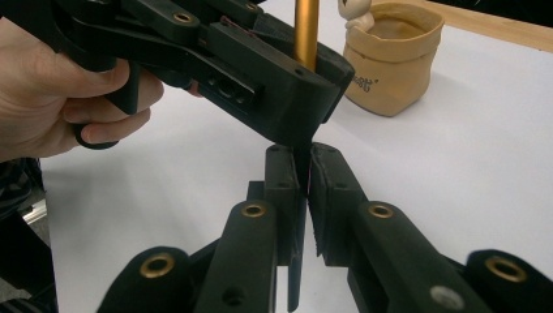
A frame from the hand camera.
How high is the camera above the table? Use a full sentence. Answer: The camera is 19.1 cm above the table.
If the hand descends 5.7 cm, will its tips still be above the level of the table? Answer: Yes.
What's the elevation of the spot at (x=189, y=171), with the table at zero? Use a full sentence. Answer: Measured up from the table, the spot at (x=189, y=171) is at 0.0 cm.
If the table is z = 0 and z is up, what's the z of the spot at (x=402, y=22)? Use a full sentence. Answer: Measured up from the table, the spot at (x=402, y=22) is at 6.3 cm.
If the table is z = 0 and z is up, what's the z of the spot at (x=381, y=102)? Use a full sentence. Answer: Relative to the table, the height of the spot at (x=381, y=102) is 1.9 cm.
